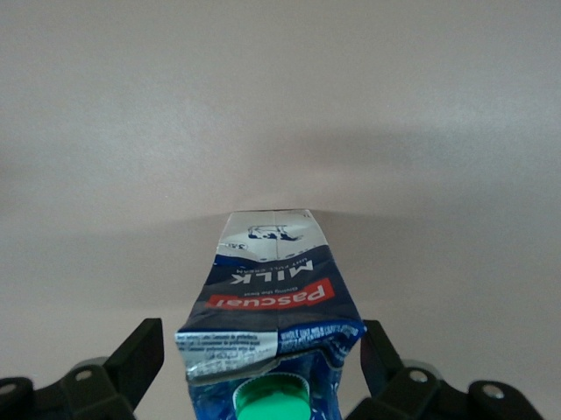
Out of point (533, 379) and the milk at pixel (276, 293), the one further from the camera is point (533, 379).
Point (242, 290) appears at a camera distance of fifteen centimetres.
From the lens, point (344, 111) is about twenty-nine centimetres away.
